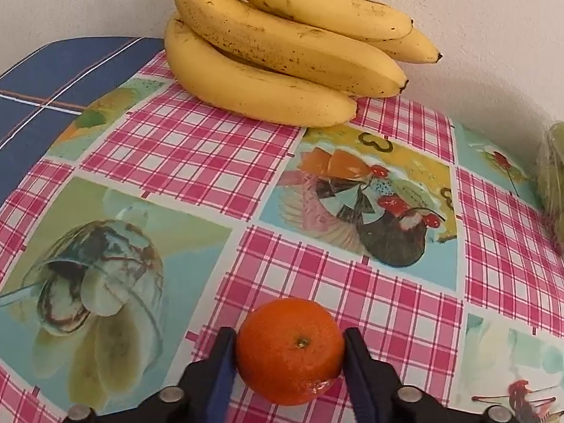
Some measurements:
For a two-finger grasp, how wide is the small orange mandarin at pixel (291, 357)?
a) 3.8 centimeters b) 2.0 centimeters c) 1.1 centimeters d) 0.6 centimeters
a)
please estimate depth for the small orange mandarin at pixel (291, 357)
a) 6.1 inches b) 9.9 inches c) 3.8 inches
c)
